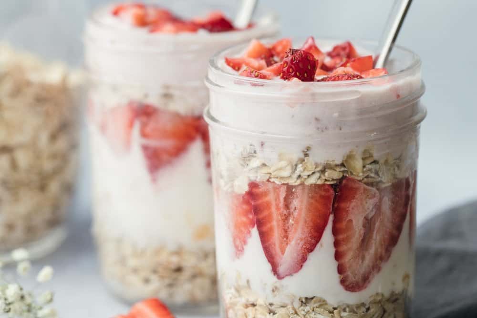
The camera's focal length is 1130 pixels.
Operator: For this image, determine the depth of the mason jar near (315, 190).
Robot: 16 inches.
Operator: Range to pixel (41, 3)?
Robot: 22 inches.
Operator: What depth would a depth sensor at the camera report for the sliced strawberry near (367, 228)?
Robot: 16 inches.
Operator: As seen in the photo, which lies farther from the camera: pixel (348, 164) or pixel (41, 203)?
Robot: Pixel (41, 203).
Operator: Range to pixel (225, 208)?
Robot: 17 inches.
